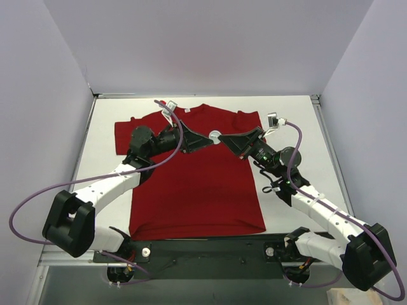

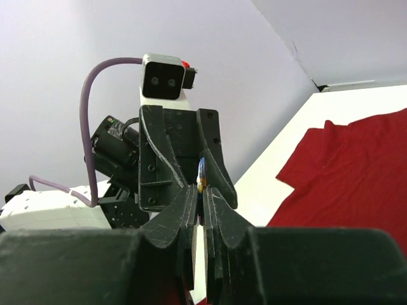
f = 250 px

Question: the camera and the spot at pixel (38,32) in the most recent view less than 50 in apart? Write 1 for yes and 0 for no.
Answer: 1

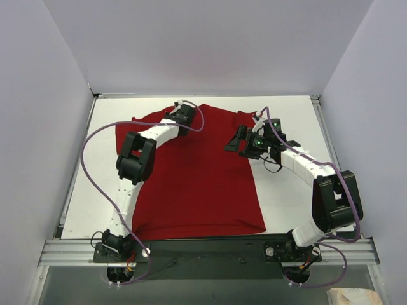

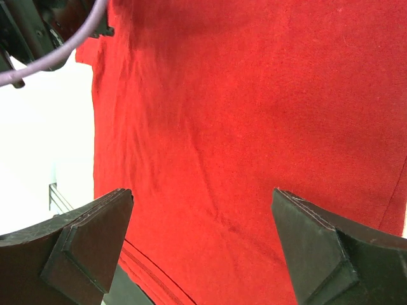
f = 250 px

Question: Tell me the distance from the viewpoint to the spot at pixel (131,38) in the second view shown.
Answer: 27.3 in

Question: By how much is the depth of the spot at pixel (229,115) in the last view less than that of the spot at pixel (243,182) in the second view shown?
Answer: 20.3 in

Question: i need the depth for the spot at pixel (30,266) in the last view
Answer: 2.6 in

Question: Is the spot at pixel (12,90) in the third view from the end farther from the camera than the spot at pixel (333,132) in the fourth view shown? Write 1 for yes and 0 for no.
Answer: 1

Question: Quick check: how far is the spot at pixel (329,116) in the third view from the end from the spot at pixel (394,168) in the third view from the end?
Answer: 11.5 in

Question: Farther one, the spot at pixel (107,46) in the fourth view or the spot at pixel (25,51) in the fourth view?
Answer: the spot at pixel (107,46) in the fourth view

